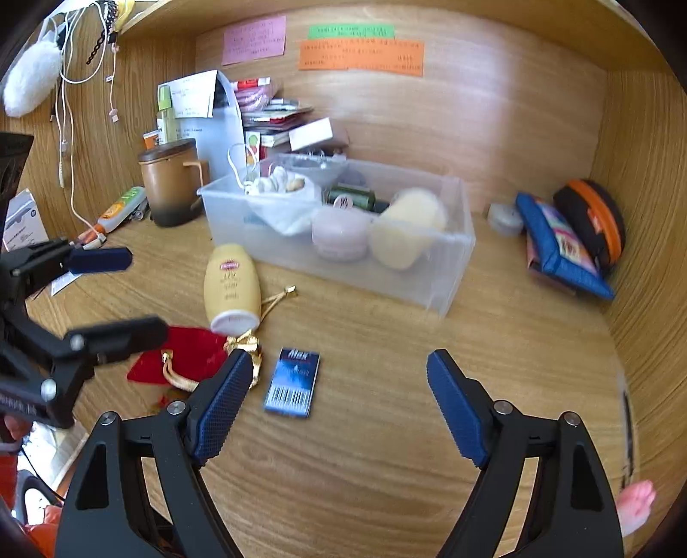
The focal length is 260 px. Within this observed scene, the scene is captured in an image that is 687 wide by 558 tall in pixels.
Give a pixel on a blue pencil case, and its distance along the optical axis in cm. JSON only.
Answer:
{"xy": [558, 245], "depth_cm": 22.1}

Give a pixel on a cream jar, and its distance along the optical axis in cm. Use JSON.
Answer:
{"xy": [408, 228], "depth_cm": 17.8}

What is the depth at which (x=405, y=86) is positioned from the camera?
0.319 m

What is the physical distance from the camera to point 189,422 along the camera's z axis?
0.064m

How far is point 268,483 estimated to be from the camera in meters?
0.112

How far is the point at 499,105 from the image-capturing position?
280mm

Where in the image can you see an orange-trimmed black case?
[595,219]

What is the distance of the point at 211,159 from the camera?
0.370m

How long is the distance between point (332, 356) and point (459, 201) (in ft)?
0.649

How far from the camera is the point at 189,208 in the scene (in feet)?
1.053

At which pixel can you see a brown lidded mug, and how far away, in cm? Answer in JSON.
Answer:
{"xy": [172, 180], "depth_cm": 28.1}

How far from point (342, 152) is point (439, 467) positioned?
44.5cm

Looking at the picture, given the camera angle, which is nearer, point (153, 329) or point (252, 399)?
point (153, 329)

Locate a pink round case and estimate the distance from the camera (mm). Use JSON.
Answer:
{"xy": [339, 232], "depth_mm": 204}

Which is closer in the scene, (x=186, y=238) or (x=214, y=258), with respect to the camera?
(x=214, y=258)

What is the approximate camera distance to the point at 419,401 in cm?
15.7

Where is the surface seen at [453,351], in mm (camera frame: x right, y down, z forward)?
(88, 51, 188)

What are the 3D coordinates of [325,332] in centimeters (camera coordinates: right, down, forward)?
(-1.1, 3.6, 20.0)

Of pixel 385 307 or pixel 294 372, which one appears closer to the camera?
pixel 294 372

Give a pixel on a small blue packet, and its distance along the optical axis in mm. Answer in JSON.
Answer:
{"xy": [294, 382], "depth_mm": 158}

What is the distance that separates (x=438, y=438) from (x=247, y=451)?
11.5 centimetres

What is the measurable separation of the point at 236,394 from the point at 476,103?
1.487 ft

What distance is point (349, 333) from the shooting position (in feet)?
0.658
